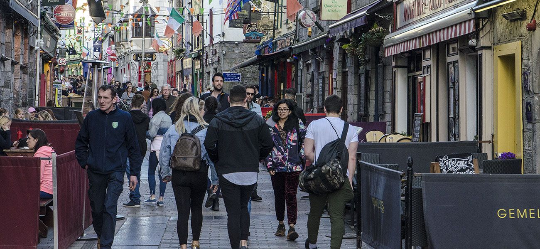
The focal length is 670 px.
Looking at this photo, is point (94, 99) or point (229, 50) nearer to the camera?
point (94, 99)

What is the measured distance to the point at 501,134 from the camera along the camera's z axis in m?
11.5

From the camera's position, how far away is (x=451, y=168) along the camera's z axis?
8.01 meters

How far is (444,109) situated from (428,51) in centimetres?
152

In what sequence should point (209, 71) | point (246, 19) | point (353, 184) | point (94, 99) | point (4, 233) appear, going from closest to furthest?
point (4, 233) < point (353, 184) < point (94, 99) < point (246, 19) < point (209, 71)

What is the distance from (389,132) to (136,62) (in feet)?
197

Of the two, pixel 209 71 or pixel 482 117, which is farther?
pixel 209 71

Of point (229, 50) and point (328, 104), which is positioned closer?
point (328, 104)

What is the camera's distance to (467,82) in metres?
13.3

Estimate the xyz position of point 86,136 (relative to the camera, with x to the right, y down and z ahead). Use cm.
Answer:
(-190, 12, 696)

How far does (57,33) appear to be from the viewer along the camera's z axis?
39875mm

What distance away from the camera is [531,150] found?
34.1 ft

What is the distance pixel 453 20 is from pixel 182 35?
4801 cm

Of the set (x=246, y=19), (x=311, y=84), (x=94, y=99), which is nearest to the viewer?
(x=94, y=99)

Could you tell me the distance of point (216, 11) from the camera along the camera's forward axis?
46219 mm

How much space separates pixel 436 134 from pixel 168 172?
911 centimetres

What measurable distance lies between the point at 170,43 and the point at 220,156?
200 feet

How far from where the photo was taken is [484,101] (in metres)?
12.1

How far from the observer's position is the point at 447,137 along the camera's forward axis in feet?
47.9

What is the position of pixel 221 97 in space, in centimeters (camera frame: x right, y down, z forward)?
(-77, -42, 1068)

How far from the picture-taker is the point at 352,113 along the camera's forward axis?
21.4 meters

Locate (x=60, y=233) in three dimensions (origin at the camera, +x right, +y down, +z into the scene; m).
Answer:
(-2.21, 1.15, 7.09)

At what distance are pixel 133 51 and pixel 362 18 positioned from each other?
188 ft
